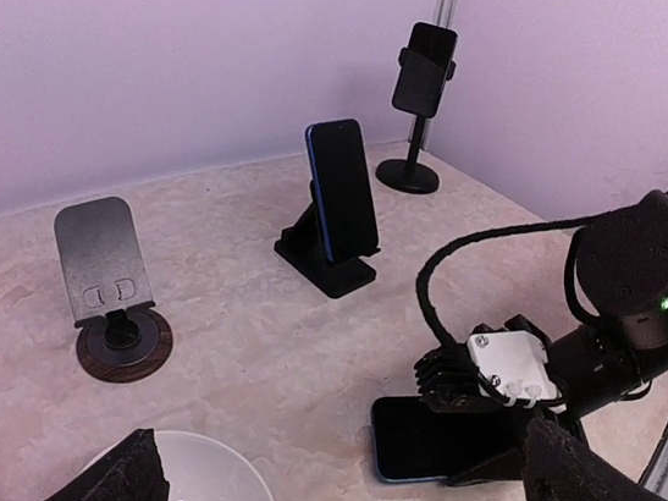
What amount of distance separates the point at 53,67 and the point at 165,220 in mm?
275

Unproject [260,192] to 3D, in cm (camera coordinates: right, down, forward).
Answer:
(-11.0, -8.7, 63.9)

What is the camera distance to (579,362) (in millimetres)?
234

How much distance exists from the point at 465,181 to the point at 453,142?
0.571ft

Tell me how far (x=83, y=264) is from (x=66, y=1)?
0.39 metres

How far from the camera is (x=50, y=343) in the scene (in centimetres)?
34.1

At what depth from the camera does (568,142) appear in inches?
27.41

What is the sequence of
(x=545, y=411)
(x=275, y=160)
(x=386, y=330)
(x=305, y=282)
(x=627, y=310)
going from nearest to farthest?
(x=627, y=310), (x=545, y=411), (x=386, y=330), (x=305, y=282), (x=275, y=160)

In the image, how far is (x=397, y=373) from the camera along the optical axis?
0.38 m

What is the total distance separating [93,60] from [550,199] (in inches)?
32.15

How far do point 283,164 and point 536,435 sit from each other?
2.242 ft

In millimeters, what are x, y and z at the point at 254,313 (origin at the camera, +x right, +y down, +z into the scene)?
(-79, 63, 425)

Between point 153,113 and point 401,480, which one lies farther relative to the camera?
point 153,113

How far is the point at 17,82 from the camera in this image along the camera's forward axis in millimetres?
445

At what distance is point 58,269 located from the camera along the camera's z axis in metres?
0.43

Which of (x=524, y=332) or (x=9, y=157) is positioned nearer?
(x=524, y=332)

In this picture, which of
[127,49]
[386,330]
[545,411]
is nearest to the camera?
[545,411]

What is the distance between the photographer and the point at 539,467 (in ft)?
0.28

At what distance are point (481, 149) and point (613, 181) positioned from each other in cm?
29.8

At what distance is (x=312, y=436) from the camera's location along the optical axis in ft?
1.04

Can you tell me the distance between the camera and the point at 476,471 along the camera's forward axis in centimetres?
26.7

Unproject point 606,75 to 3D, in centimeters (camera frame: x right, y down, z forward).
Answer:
(46.8, -29.9, 59.7)

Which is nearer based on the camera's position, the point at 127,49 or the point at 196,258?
the point at 196,258
